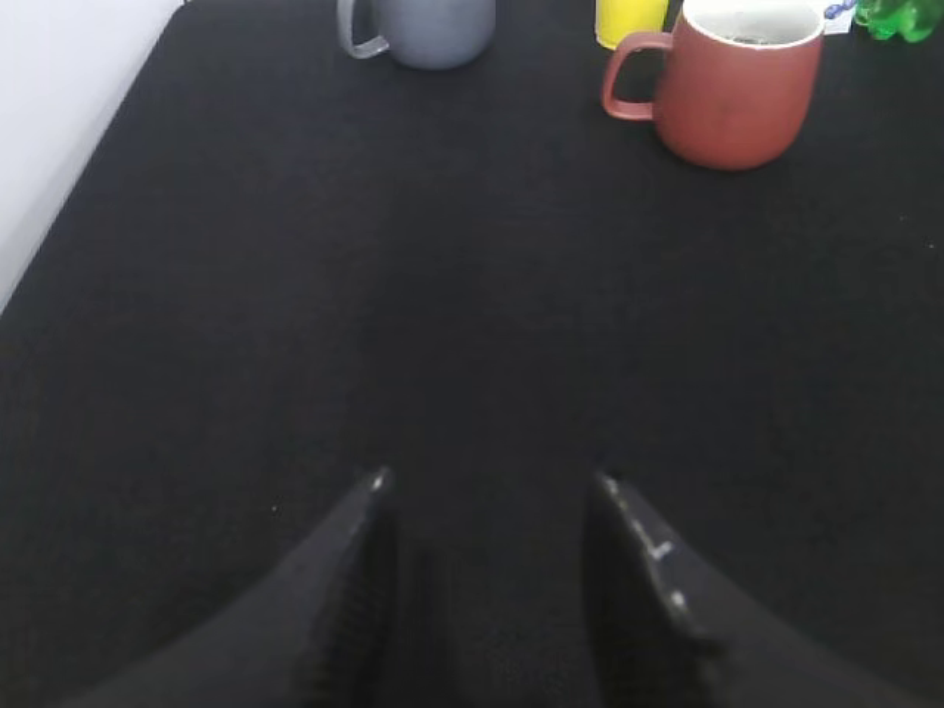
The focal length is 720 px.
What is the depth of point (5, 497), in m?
0.31
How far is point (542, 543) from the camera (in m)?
0.29
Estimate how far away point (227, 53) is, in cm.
53.8
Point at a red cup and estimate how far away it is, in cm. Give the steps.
Pixel: (736, 81)
Opposite edges: (604, 85), (813, 85)
Size in pixels = 813 − 604 = 209 px
True size ≈ 11.7 cm
Distance from the camera = focal length × true size ÷ size in pixels = 720 × 11.7 ÷ 209 = 40.3 cm
